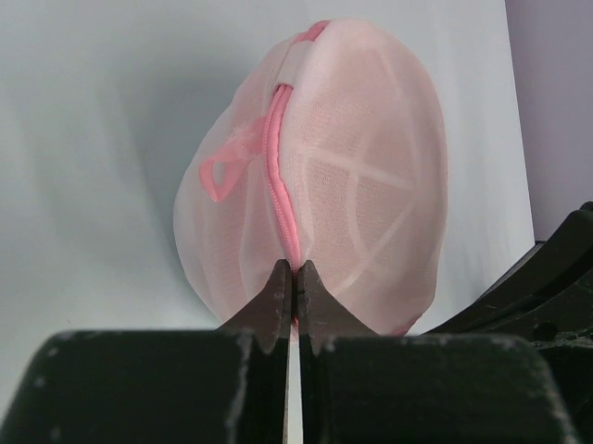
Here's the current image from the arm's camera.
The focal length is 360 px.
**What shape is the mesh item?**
It is rounded, roughly like an oval or a dome.

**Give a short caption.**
A black gripper holds a pale pink mesh pouch by its zip edge.

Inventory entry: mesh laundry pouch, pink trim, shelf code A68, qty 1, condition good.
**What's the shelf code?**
The shelf code is A68.

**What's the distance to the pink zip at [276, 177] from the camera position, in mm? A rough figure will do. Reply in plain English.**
Around 123 millimeters.

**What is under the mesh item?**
A plain, pale surface is under the mesh item.

